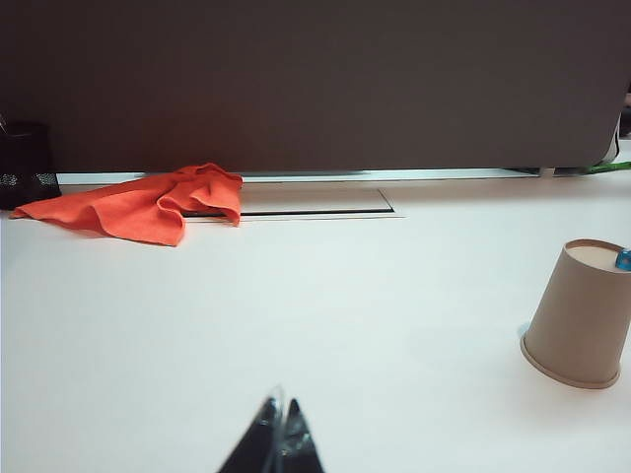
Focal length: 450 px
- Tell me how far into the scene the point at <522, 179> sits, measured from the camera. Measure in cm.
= 78.1
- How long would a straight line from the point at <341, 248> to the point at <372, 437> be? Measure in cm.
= 26.2
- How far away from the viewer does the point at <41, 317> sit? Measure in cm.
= 38.9
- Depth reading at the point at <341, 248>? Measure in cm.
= 52.4
